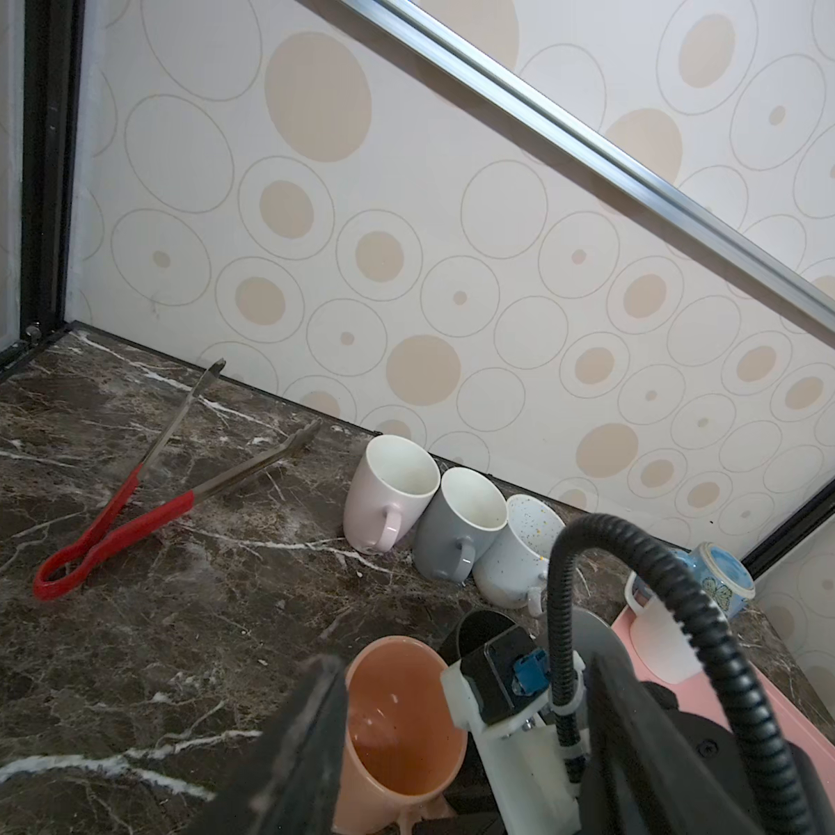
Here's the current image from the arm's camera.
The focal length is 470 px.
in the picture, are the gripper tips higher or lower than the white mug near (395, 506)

Lower.

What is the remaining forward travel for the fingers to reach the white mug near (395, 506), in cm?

29.6 centimeters.

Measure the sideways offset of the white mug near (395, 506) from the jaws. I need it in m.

Left by 0.063 meters.

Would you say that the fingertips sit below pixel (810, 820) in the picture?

No.

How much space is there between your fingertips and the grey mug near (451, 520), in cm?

36.5 centimeters.

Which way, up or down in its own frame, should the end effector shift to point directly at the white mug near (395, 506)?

Down.

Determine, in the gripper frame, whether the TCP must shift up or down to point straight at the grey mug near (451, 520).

Down.

